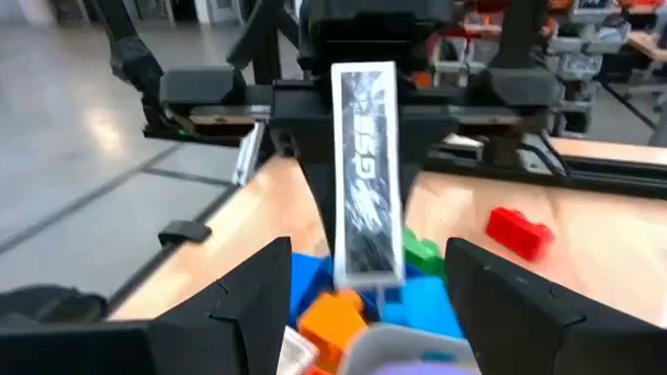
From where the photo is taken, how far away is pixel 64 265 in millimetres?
1558

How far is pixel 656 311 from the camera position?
0.998 feet

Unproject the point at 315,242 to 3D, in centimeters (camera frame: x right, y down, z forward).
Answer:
(-2.0, 6.3, 40.1)

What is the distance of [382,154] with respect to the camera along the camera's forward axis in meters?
0.121

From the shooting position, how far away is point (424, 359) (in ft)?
0.643

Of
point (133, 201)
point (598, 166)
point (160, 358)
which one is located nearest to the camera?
point (160, 358)

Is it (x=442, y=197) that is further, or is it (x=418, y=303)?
(x=442, y=197)

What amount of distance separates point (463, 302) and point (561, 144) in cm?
61.0

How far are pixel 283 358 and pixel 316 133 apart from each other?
18.4 cm

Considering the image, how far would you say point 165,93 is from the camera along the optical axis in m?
0.161

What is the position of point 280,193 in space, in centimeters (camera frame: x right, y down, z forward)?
(-7.4, 0.8, 49.5)

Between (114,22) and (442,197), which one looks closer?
(442,197)

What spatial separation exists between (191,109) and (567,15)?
1.983 m

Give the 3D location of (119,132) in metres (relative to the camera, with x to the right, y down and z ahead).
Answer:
(-1.723, -0.445, 2.850)

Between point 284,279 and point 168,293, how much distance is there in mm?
302

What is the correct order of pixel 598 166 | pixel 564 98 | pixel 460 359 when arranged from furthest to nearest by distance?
pixel 564 98 > pixel 598 166 > pixel 460 359

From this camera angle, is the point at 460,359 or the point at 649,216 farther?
the point at 649,216

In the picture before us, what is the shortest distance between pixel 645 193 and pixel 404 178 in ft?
1.549

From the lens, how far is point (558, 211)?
17.18 inches

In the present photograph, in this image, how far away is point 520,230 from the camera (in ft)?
1.203

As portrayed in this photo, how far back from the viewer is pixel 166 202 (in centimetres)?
197.9

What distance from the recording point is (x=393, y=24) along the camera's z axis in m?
0.141

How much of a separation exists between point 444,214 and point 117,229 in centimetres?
181.6
